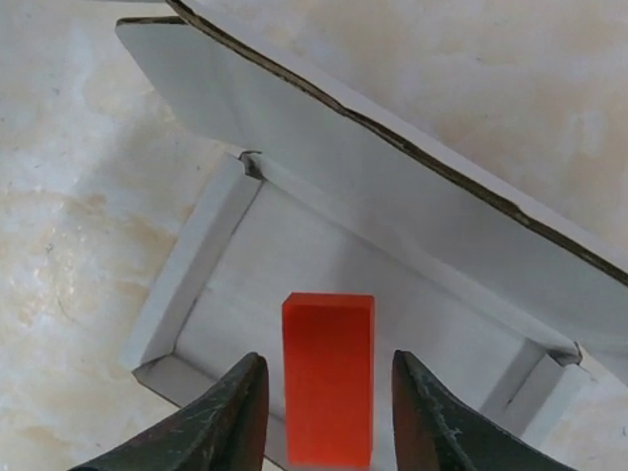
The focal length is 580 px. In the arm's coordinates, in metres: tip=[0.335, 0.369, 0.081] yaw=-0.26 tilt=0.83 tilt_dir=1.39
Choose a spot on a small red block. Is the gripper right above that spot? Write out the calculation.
Small red block: pixel (326, 319)
Going straight down, the gripper lands at: (329, 362)
Offset right in the image ≈ -0.001 m
Offset up in the image ≈ 0.011 m
Image right, in the arm's axes = (cos(yaw), sin(yaw)) = (cos(-0.26), sin(-0.26)) = (0.966, -0.257)
Image up, in the arm's axes = (-sin(yaw), cos(yaw)) = (0.257, 0.966)
Move = offset right × image right + offset up × image up = -0.001 × (0.966, -0.257) + 0.011 × (0.257, 0.966) = (0.002, 0.011) m
New position = tip + move = (0.335, 0.369) + (0.002, 0.011) = (0.337, 0.380) m
Length of the move = √(0.002² + 0.011²) = 0.011 m
Lined up (within 0.02 m)? 0.011 < 0.02, so yes
